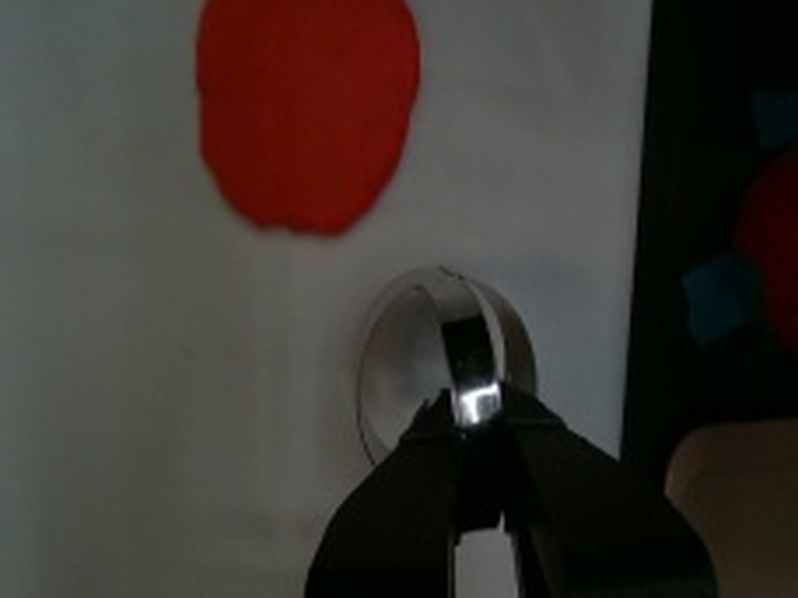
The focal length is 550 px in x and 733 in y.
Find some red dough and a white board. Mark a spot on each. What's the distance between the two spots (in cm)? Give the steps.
Red dough: pixel (309, 85), depth ~ 19.9 cm
White board: pixel (141, 428), depth ~ 21.0 cm
Offset across the image ~ 11.7 cm
Depth offset = 21.0 - 19.9 = 1.1 cm
Straight-line distance = sqrt(offset across the image**2 + depth offset**2) = sqrt(11.7**2 + 1.1**2) = 11.8 cm
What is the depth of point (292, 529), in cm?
22.1
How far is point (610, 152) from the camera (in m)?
0.213
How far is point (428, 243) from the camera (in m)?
0.211
